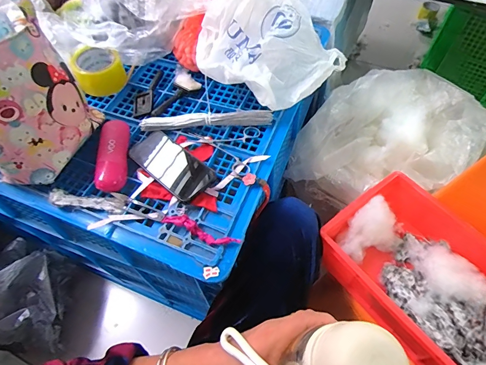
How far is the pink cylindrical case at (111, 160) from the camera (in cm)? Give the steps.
Edge pixels: (117, 119), (108, 192)
Real size ≈ 13.4 cm
Size in the image = √((117 - 108)² + (192 - 119)²) = 74 px
Focal length ≈ 320 px
Distance = focal length × real size / size in the image = 320 × 13.4 / 74 = 57.9 cm
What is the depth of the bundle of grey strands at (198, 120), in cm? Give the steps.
Edge pixels: (140, 123), (273, 116)
Real size ≈ 26.2 cm
Size in the image = √((273 - 140)² + (123 - 116)²) = 133 px
Distance = focal length × real size / size in the image = 320 × 26.2 / 133 = 63.0 cm
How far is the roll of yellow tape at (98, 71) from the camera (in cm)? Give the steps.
Edge pixels: (70, 71), (125, 71)
Real size ≈ 11.8 cm
Size in the image = 125 - 70 = 55 px
Distance = focal length × real size / size in the image = 320 × 11.8 / 55 = 68.7 cm
